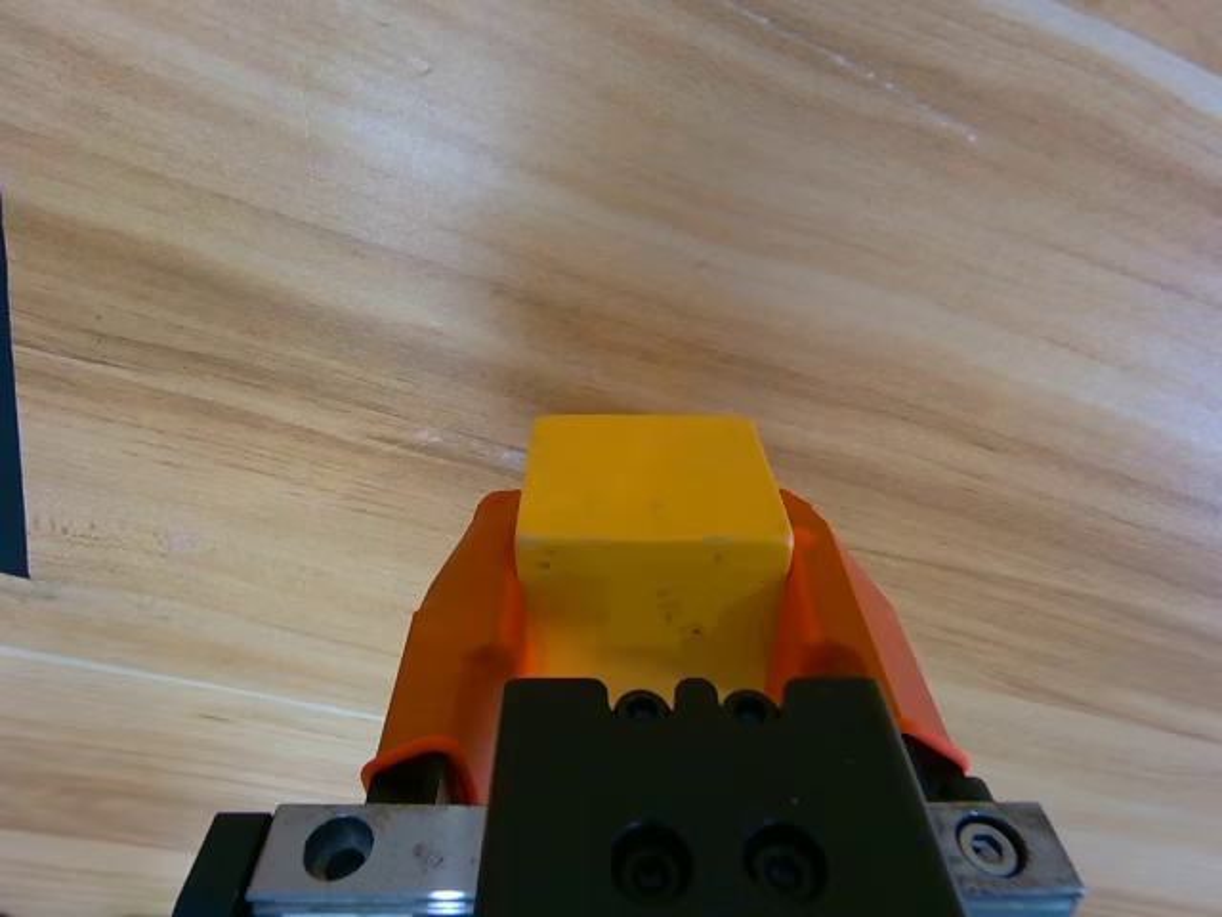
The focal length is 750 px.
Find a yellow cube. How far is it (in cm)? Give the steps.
Location: (655, 539)
Opposite edges: (516, 556), (789, 556)
Apparent span = 789 - 516 = 273 px
True span ~ 4.1 cm
Depth = focal length * true span / apparent span = 750 * 4.1 / 273 = 11.3 cm
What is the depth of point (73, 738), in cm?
22.1
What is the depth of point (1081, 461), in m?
0.182
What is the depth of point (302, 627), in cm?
20.0
